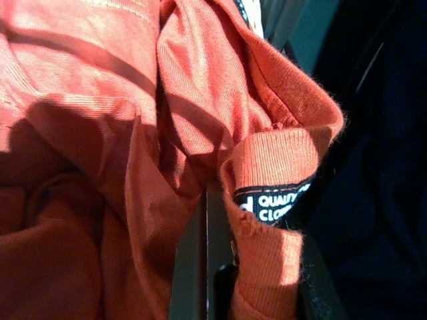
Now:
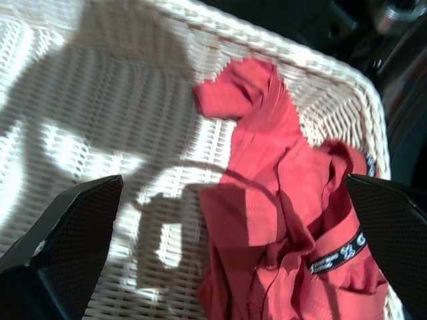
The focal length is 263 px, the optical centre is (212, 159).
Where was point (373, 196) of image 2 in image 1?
on the gripper
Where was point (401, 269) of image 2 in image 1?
on the gripper
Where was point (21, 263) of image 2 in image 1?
on the gripper
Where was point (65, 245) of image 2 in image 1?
on the gripper
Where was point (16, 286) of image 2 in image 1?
on the gripper
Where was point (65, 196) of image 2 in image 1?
on the gripper
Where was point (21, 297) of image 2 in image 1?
on the gripper
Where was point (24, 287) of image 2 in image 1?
on the gripper
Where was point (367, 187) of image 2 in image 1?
on the gripper
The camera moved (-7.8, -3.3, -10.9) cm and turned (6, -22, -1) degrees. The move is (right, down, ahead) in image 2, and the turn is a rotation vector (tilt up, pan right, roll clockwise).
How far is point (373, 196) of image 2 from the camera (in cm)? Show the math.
Same point in image 1: it moves with the camera, so can't triangulate
Depth ≈ 8.5 cm
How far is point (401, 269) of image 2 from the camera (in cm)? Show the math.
Same point in image 1: it moves with the camera, so can't triangulate
Depth ≈ 7.5 cm
